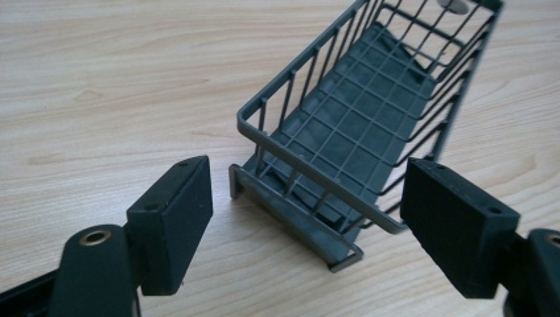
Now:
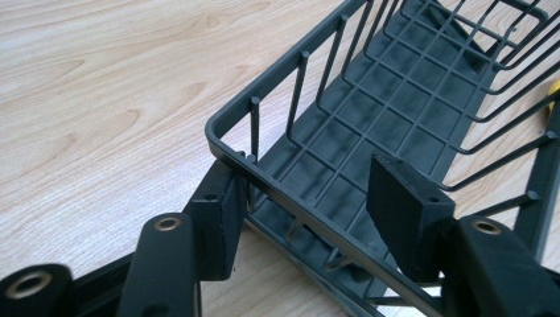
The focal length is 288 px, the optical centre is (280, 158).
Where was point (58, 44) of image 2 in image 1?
[284, 51]
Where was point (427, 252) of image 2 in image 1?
on the gripper
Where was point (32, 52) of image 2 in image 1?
[269, 53]
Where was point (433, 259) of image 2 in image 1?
on the gripper
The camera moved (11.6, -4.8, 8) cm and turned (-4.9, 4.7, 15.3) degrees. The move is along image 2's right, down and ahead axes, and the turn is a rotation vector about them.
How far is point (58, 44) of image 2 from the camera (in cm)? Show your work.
Match in image 1: (284, 51)
Lens distortion: small
Without the rotation = (284, 51) rotated by (4.9, -4.7, -15.3) degrees = (227, 28)
Shift in x = 227 - 58 = 169 px
Pixels from centre = 227 - 280 = -53 px
Depth = (focal length · move right - pixels from centre · move ahead) / shift = (288 · 11.6 - (-53) · 8) / 169 = (3340.8 - (-424)) / 169 = 3764.8 / 169 = 22.3 cm
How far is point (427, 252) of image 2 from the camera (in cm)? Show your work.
Match in image 1: it moves with the camera, so can't triangulate
Depth ≈ 7.3 cm
